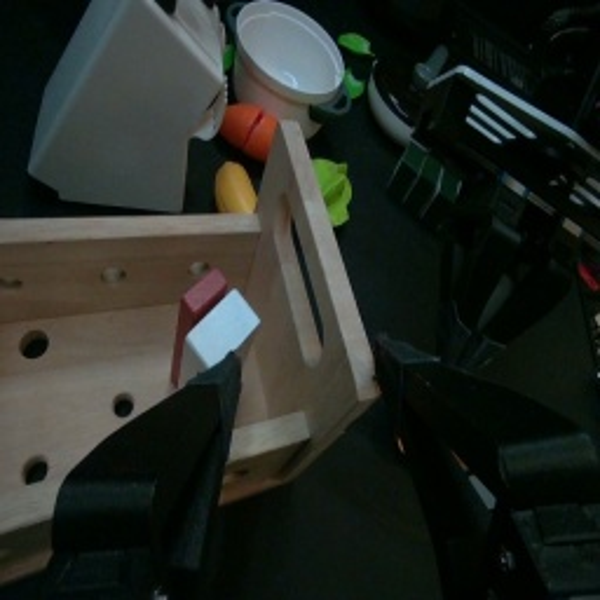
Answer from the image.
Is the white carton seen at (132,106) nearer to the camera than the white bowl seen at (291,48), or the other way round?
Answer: the white carton
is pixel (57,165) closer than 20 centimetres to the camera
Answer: no
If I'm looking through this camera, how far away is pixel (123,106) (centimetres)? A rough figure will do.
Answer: 25 centimetres
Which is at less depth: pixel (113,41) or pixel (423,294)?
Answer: pixel (113,41)
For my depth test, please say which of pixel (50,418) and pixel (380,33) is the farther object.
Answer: pixel (380,33)
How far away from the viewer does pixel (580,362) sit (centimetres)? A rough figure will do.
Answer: 41 centimetres
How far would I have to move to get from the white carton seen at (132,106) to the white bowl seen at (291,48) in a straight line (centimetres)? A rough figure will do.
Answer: 22 centimetres
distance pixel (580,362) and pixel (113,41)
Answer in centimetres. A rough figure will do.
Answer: 50 centimetres
